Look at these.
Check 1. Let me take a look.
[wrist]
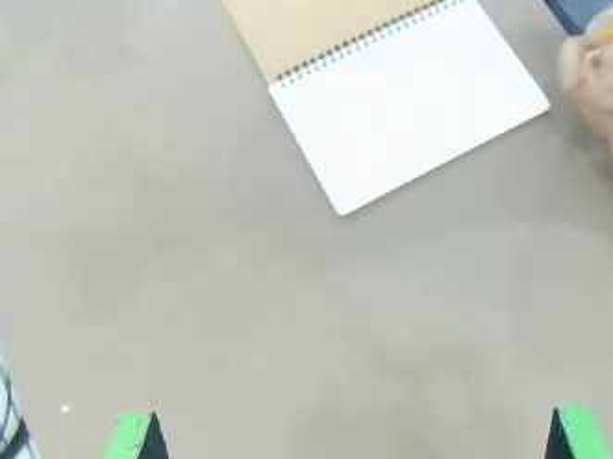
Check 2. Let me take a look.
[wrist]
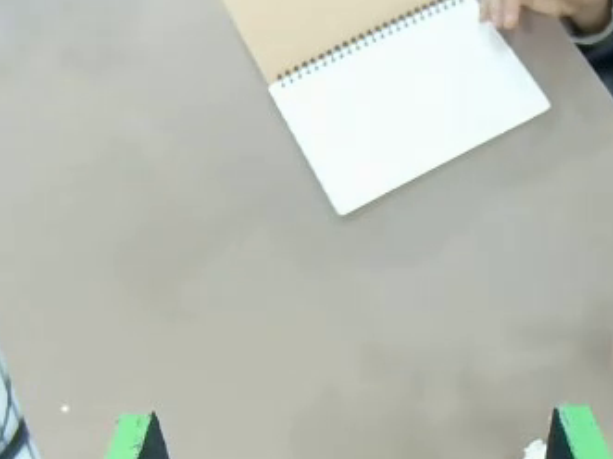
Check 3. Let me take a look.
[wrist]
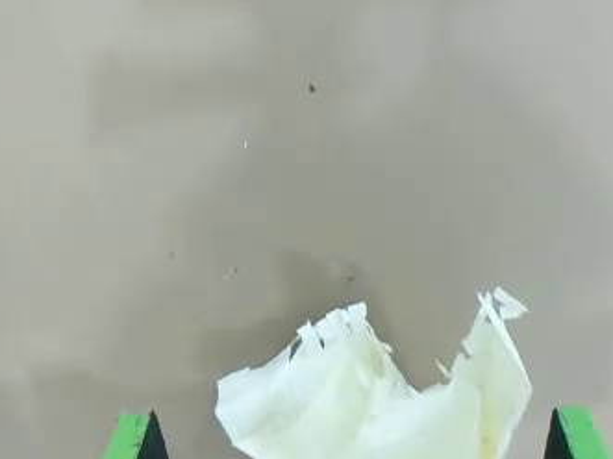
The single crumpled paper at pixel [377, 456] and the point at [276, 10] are ten centimetres apart.
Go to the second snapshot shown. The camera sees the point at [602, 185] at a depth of fifty-three centimetres.
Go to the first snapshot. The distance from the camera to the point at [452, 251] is fifty-three centimetres.
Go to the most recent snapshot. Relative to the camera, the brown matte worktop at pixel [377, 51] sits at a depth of fourteen centimetres.
